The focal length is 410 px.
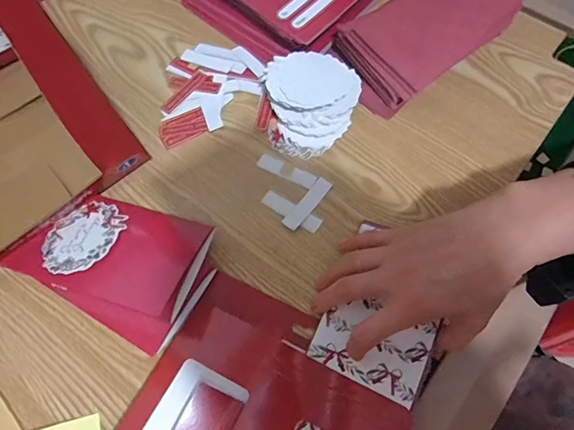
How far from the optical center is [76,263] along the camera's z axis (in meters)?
0.344

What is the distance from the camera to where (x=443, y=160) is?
1.261ft

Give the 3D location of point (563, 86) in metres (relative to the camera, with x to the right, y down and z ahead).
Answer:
(0.283, -0.131, 0.400)

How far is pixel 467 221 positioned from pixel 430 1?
282 mm

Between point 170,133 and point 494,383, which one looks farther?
point 170,133

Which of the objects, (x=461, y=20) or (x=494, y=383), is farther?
(x=461, y=20)

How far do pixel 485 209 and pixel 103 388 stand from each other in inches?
12.29

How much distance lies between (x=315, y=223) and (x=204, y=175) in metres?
0.118

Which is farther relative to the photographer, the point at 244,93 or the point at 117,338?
the point at 244,93

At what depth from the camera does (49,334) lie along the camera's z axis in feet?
1.163

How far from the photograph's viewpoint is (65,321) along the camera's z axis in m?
0.357

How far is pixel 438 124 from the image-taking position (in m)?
0.399

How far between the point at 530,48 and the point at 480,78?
0.070 meters

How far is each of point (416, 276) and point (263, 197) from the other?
0.168m

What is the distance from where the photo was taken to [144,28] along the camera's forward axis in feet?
1.548

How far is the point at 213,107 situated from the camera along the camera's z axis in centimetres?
42.3

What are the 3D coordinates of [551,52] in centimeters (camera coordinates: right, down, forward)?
(28.1, -17.3, 41.7)

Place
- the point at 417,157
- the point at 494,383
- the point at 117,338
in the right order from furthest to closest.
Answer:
the point at 417,157 > the point at 117,338 > the point at 494,383

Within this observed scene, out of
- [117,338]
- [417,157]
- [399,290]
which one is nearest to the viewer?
[399,290]

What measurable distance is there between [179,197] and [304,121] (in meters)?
0.138

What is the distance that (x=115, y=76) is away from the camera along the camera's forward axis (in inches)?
17.72

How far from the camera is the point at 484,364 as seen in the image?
319 millimetres

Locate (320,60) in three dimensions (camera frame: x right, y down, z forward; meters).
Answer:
(0.033, -0.152, 0.405)
